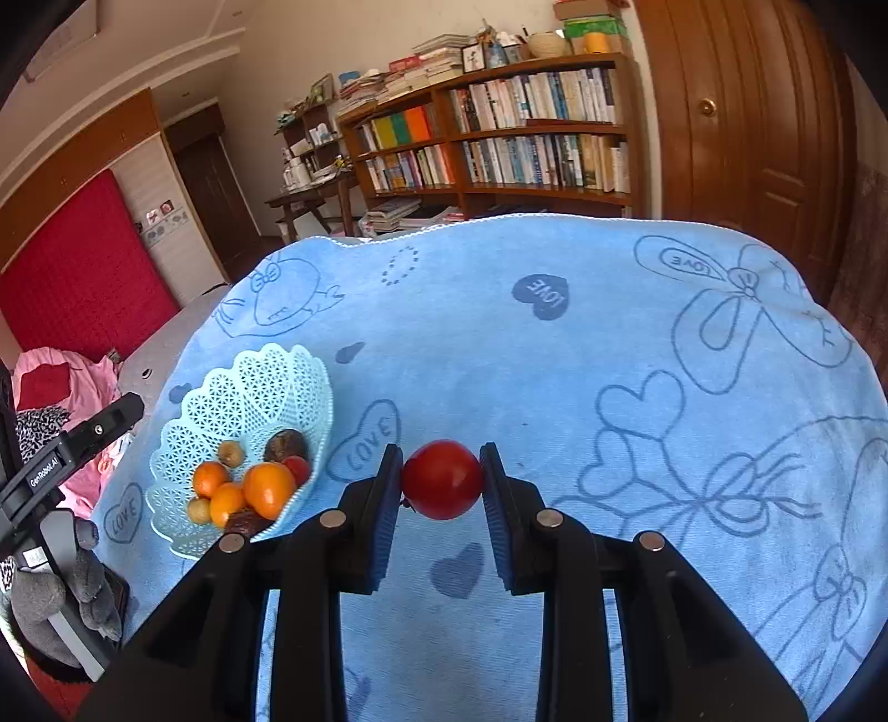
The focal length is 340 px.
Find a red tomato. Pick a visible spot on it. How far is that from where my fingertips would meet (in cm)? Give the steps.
Where the fingertips would meet: at (443, 460), depth ≈ 12.9 cm
Red tomato: at (442, 480), depth ≈ 10.8 cm
Forward = object depth - fingertip depth = 10.8 - 12.9 = -2.1 cm
Right of the fingertips ≈ -0.1 cm
Down from the fingertips ≈ 0.1 cm
Straight-line distance = sqrt(forward^2 + right^2 + down^2) = sqrt((-2.1)^2 + (-0.1)^2 + 0.1^2) = 2.1 cm
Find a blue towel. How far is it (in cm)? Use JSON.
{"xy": [661, 374], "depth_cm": 23.6}
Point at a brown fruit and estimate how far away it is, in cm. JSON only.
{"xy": [229, 452], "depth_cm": 27.8}
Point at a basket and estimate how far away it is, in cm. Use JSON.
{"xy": [272, 389], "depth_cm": 32.0}
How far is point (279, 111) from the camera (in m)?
2.181
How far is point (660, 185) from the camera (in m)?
0.988
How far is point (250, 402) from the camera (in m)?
0.320
